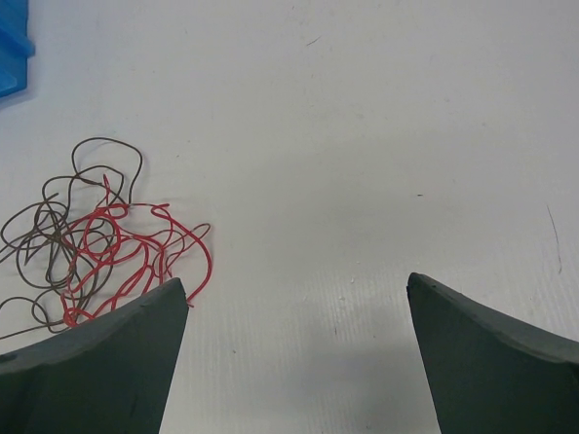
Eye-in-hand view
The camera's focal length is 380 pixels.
**Question:** Approach-axis distance from fingertips to the blue bin seen at <10, 48>, please. Roughly is fine.
**Answer:** Around 32 centimeters

**Question:** Lateral shift needed to align the end effector with the blue bin seen at <10, 48>? Roughly is fine.
**Answer:** Left 30 centimeters

